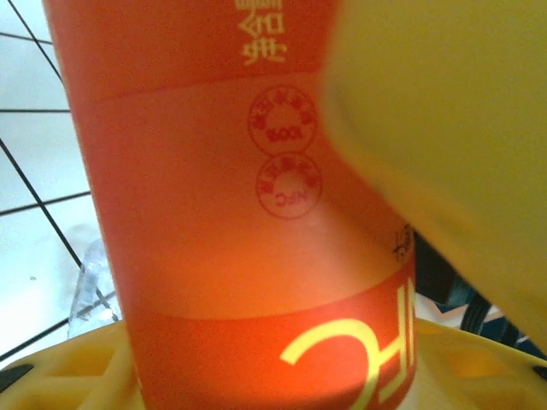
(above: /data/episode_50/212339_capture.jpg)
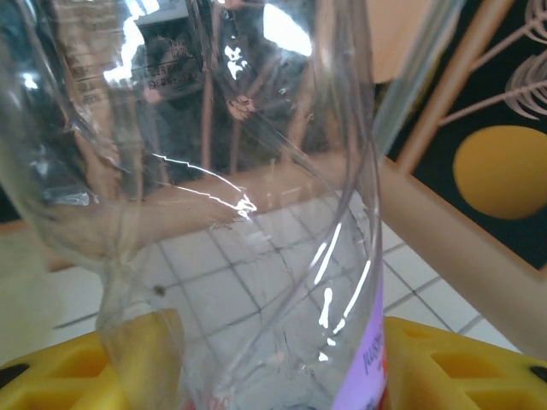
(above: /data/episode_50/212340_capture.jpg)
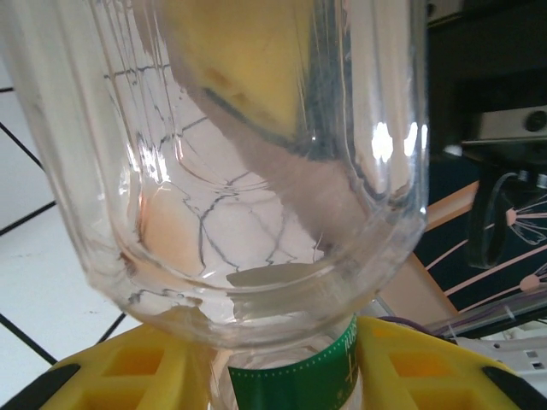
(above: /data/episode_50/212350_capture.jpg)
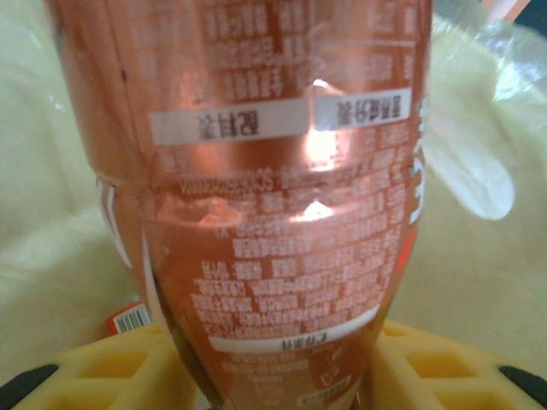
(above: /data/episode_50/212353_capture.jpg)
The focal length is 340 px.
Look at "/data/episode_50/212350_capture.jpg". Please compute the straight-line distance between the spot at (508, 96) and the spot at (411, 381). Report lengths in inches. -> roughly 3.7in
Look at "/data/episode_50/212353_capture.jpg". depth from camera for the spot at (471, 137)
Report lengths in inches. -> roughly 5.2in
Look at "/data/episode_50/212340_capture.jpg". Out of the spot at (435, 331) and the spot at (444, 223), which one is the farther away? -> the spot at (444, 223)
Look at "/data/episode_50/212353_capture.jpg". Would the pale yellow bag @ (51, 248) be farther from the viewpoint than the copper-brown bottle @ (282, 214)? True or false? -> true
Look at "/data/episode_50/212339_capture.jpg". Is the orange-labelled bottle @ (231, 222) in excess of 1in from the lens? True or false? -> true
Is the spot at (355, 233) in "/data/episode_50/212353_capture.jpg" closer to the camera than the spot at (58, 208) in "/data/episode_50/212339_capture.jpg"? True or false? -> true
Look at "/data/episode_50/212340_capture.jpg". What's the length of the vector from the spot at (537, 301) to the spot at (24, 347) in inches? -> roughly 33.0in
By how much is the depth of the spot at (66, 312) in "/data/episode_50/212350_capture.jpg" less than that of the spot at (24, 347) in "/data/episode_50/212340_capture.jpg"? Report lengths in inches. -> 8.1in
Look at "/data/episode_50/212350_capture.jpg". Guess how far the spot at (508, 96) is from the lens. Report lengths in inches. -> roughly 4.2in
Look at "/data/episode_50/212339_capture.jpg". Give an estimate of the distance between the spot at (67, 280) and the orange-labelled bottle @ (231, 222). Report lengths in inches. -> roughly 11.2in
